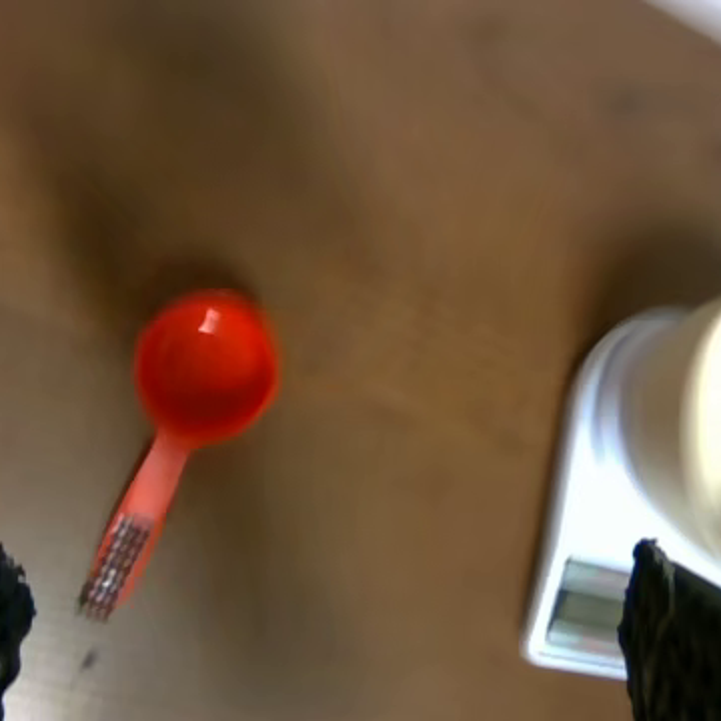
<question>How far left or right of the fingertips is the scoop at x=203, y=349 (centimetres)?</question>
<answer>6.3 cm to the left</answer>
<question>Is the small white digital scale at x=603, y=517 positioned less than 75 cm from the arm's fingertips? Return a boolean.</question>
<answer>true</answer>
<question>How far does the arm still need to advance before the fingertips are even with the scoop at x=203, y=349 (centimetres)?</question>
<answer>22.0 cm</answer>
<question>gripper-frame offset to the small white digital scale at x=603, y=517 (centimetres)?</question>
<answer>15.8 cm to the right, 17.5 cm down and 22.9 cm forward</answer>
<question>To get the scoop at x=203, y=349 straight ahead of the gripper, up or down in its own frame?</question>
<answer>down</answer>
